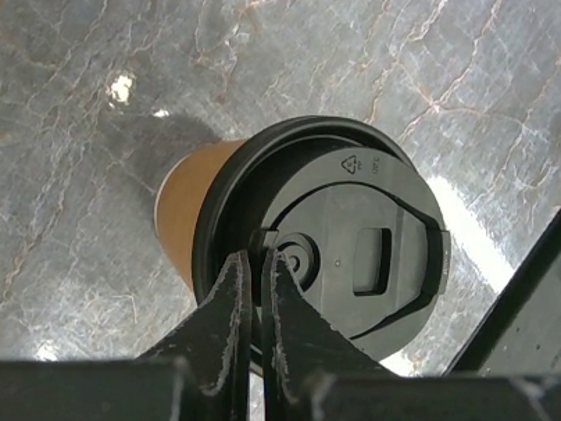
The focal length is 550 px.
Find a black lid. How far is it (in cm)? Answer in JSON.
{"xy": [320, 189], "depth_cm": 15.8}
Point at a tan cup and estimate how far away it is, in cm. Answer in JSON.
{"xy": [188, 182], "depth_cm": 21.7}
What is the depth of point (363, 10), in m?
0.288
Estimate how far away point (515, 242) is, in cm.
37.0
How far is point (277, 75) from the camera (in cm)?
27.0
